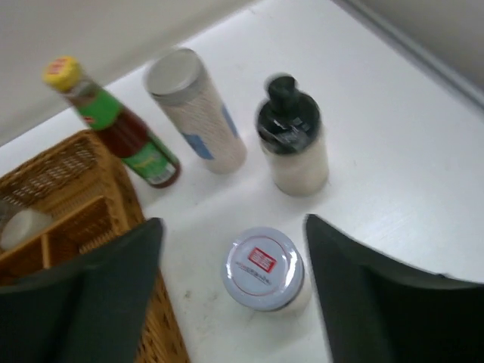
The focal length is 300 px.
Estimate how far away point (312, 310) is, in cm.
28.3
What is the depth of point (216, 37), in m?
0.523
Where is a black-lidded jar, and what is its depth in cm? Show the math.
Position in the image: (290, 125)
Edge pixels: (260, 141), (323, 129)
Size in the image = sqrt((323 - 260)**2 + (141 - 129)**2) = 64 px
Real size ~ 5.6 cm
Distance from the camera = focal length * real size / size in the image = 300 * 5.6 / 64 = 26.2 cm
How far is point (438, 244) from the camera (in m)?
0.278
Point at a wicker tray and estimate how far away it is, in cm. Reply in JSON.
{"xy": [72, 181], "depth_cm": 44.3}
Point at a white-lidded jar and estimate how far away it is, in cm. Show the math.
Position in the image: (265, 275)
Edge pixels: (263, 311), (274, 229)
Size in the image = sqrt((274 - 263)**2 + (311 - 229)**2) = 83 px
Real size ~ 5.9 cm
Distance from the camera = focal length * real size / size in the image = 300 * 5.9 / 83 = 21.3 cm
